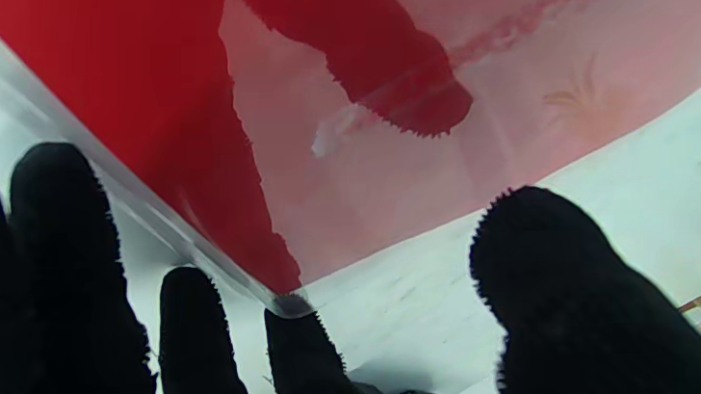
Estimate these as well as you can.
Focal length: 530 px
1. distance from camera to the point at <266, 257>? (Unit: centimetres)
16.2 centimetres
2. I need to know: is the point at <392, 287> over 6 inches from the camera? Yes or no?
yes
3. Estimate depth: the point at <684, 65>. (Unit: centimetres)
18.5 centimetres
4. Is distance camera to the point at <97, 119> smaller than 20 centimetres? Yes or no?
yes
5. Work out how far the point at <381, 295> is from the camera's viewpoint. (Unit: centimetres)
21.5 centimetres
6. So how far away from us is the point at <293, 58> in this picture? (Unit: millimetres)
113 millimetres
